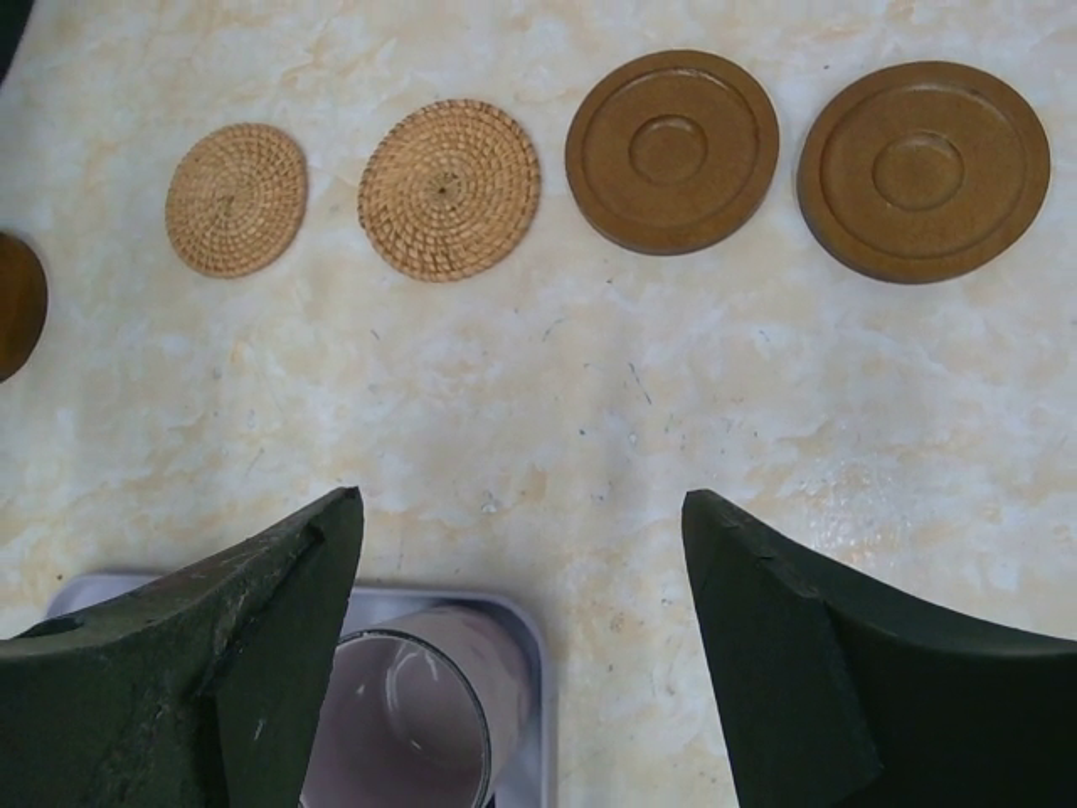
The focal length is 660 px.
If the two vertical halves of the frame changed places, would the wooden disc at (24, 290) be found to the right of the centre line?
yes

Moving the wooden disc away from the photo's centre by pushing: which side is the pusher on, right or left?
right

